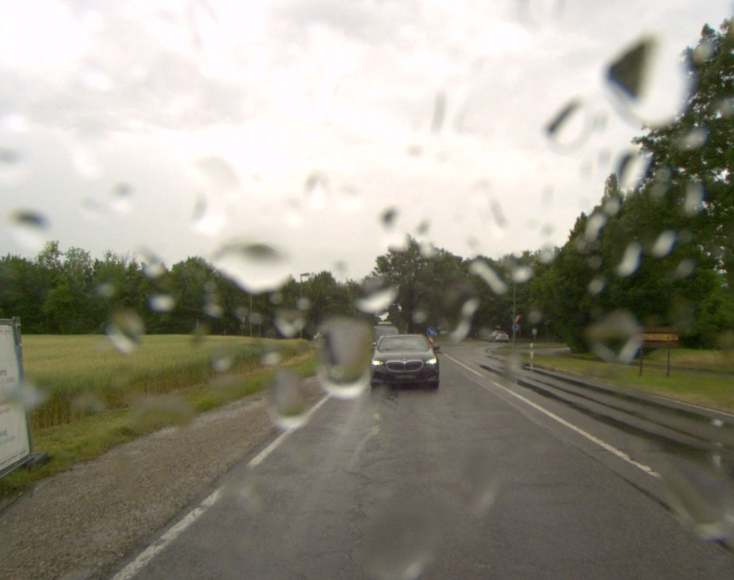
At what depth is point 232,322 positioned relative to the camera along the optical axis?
75.8 metres

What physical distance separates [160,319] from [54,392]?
71.0m

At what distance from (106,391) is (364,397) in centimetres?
608

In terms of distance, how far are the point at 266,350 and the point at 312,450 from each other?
22.5 m

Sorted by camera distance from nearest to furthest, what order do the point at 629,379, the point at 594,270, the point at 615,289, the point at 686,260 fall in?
the point at 629,379 < the point at 686,260 < the point at 615,289 < the point at 594,270

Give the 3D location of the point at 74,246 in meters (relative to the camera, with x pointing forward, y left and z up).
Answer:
(82.74, 44.30, 6.32)

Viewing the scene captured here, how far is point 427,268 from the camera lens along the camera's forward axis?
5650cm

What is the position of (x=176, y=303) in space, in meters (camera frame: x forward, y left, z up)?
(73.89, 26.26, -2.22)

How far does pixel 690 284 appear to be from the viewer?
27.9 metres

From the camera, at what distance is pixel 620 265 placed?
29.6 meters

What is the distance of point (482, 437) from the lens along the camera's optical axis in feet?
25.6

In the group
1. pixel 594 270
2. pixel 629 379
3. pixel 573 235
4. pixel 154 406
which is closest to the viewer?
pixel 154 406

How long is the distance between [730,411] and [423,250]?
4868 centimetres

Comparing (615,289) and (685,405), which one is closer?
(685,405)

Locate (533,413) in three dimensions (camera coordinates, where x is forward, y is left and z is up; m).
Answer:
(9.90, -3.30, -2.46)

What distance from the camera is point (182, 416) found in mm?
10715

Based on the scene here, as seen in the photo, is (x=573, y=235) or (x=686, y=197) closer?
(x=686, y=197)

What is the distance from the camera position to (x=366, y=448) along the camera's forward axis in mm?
7212

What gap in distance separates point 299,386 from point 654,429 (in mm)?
10873

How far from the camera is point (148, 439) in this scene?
29.7 feet

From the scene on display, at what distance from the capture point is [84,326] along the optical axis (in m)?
77.2

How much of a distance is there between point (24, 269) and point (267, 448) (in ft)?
285

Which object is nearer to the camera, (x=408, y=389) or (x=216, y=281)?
(x=408, y=389)
